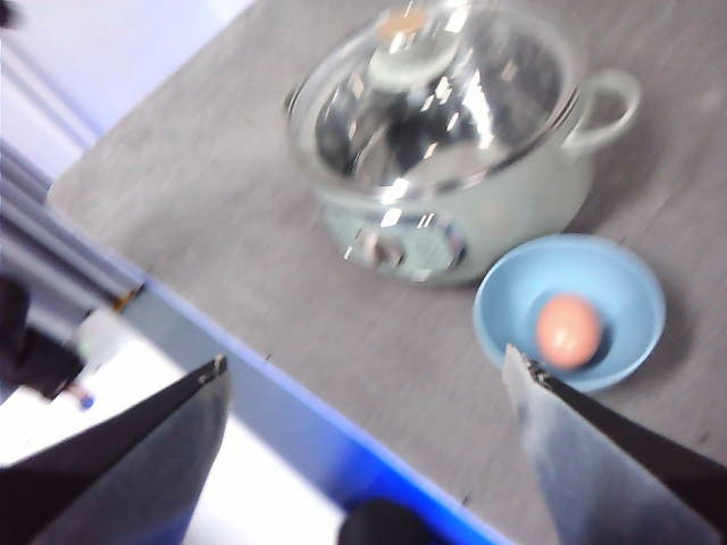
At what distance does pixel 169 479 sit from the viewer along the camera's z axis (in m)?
0.097

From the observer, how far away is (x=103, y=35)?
130.2 cm

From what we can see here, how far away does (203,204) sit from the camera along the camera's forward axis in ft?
2.086

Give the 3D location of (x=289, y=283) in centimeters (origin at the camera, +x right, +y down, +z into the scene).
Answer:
(-8.5, 1.3, 52.4)

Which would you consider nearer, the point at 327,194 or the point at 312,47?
the point at 327,194

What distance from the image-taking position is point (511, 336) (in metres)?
0.396

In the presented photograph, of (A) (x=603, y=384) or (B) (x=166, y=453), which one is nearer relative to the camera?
(B) (x=166, y=453)

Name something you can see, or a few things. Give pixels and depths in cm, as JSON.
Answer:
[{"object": "egg", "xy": [568, 329], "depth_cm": 36.2}, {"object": "steamer", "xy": [454, 136], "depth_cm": 50.1}]

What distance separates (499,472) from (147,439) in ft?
1.064

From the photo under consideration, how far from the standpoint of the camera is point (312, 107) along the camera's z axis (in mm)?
453

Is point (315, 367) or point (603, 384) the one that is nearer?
point (603, 384)

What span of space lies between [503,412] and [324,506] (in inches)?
6.19

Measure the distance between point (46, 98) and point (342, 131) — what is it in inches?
46.51

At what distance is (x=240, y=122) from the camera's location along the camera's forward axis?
28.00 inches

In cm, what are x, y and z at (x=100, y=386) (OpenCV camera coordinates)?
(-28.2, 12.0, 53.4)

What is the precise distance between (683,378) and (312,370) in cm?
28.8

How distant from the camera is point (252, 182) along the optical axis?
630mm

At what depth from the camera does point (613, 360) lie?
1.154ft
